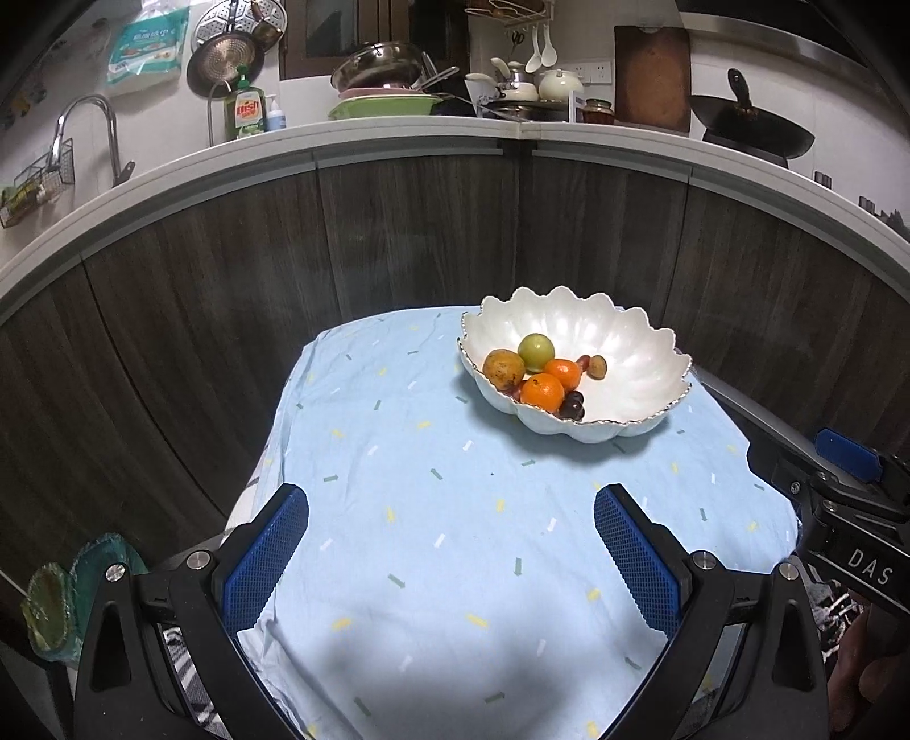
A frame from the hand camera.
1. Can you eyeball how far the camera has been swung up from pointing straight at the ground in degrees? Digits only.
54
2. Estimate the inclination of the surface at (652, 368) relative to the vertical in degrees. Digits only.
40
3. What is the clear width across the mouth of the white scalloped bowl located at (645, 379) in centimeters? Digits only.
26.9
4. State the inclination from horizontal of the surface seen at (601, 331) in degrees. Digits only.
48
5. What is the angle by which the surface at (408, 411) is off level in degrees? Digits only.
0
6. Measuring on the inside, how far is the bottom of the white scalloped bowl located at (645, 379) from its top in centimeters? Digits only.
5.8
